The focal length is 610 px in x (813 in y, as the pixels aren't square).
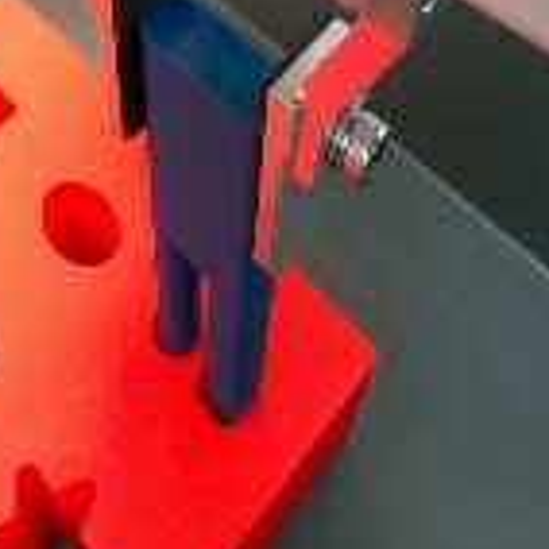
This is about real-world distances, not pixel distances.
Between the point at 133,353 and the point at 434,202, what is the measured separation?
7.06 inches

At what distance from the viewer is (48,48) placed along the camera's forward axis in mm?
272

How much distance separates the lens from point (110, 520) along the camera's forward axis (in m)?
0.18

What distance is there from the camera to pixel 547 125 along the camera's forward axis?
0.28 metres

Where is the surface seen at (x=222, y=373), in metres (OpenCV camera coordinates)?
(-0.016, 0.023, 0.184)

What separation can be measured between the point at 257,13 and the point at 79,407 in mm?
235

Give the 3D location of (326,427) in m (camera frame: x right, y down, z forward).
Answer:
(0.017, 0.038, 0.206)

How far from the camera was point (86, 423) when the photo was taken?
0.19 m

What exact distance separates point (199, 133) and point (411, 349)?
17.3 centimetres

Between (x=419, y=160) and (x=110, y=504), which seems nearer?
(x=110, y=504)

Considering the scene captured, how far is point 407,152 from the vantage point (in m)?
0.34

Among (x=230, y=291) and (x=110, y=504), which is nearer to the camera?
(x=230, y=291)

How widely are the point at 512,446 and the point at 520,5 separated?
221 mm

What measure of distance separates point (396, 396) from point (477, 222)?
0.09 meters

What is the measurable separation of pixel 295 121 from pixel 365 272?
0.19m

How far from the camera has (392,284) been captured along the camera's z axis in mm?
296

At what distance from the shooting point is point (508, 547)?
0.25m

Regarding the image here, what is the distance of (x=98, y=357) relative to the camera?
0.670 feet

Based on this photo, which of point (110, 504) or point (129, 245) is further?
point (129, 245)

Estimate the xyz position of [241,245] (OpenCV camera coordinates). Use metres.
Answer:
(-0.008, -0.005, 0.143)

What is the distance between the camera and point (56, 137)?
0.25 meters

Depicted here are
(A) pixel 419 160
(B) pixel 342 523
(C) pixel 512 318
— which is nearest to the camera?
(B) pixel 342 523

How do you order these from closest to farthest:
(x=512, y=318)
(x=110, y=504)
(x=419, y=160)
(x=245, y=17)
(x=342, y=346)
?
(x=110, y=504)
(x=342, y=346)
(x=512, y=318)
(x=419, y=160)
(x=245, y=17)
